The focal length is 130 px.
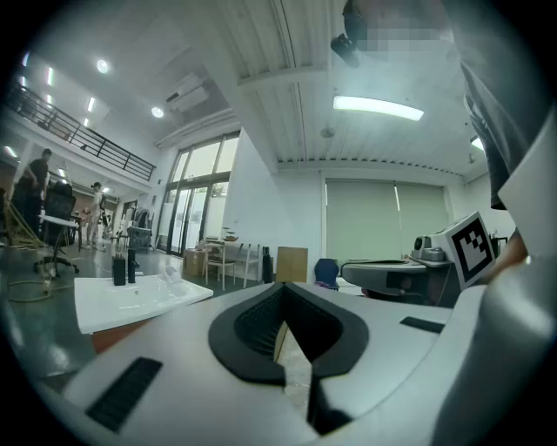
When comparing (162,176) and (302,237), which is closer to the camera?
(302,237)

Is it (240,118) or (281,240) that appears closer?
(240,118)

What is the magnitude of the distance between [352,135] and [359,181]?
1.122 metres

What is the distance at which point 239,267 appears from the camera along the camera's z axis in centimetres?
263.2

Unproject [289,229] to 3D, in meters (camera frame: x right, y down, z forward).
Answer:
(0.196, 0.197, 2.743)

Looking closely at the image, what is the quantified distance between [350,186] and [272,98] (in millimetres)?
2275

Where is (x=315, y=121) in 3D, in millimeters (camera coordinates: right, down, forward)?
(549, -1533, 1725)

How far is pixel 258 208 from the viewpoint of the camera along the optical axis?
298.6 centimetres

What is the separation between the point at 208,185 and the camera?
3843 millimetres

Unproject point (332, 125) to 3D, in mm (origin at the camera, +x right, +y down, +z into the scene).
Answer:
(822, -1508, 1737)

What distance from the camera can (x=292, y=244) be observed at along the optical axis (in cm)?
267.2

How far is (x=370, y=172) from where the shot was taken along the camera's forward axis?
2563 millimetres

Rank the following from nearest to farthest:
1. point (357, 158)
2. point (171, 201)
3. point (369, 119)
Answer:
point (369, 119) → point (357, 158) → point (171, 201)

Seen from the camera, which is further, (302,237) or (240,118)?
(302,237)

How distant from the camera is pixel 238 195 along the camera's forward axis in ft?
10.436

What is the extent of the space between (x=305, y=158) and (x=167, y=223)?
5.111 m

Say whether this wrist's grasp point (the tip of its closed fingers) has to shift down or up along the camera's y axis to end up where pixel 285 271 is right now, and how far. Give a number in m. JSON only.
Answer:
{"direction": "down", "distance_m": 0.983}

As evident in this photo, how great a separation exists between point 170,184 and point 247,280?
502.8 cm

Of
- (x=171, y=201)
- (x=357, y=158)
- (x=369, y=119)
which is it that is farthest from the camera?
(x=171, y=201)

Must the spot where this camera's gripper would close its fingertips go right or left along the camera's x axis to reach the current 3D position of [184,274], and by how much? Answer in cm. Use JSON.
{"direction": "left", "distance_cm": 187.7}

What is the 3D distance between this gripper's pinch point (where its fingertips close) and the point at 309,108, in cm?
218.6

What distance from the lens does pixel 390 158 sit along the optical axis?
2.167 m

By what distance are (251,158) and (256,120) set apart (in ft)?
5.701

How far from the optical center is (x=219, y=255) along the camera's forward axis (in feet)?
8.978

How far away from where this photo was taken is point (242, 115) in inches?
57.28

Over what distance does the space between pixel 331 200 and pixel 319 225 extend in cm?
59.9

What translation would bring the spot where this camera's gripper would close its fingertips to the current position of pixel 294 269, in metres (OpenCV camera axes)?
(0.283, 0.937, 2.416)
